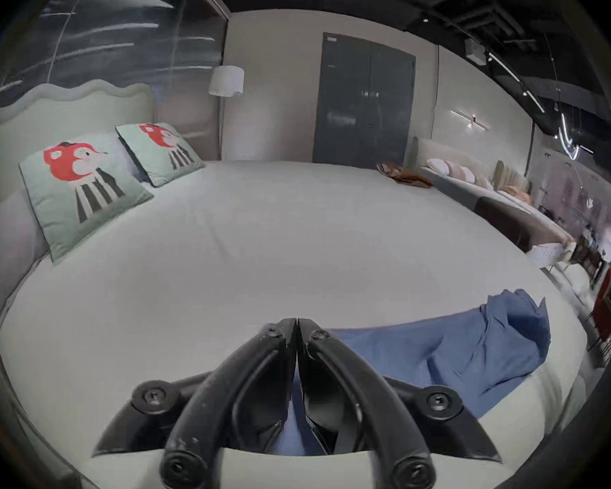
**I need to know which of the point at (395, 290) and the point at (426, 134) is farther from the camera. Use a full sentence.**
Of the point at (395, 290) and the point at (426, 134), the one farther from the camera is the point at (426, 134).

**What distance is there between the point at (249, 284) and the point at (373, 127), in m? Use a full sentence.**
The real-world distance between the point at (249, 284) and the point at (373, 127) is approximately 2.940 metres.

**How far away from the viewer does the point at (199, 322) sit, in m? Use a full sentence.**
The camera sees the point at (199, 322) at a depth of 0.201 metres.

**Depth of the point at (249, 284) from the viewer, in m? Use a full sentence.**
Looking through the camera, the point at (249, 284) is about 0.264 metres away.

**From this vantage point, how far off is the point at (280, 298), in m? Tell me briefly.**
The depth of the point at (280, 298) is 0.249 metres.

